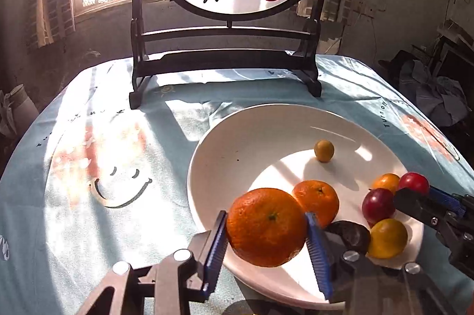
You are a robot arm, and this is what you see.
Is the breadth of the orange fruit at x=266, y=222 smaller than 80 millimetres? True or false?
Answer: true
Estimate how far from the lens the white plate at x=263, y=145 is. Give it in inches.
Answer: I'd say 10.3 inches.
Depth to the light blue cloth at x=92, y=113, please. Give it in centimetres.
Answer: The depth is 26.8 centimetres.
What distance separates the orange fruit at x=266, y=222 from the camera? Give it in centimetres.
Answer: Around 9.9 centimetres.
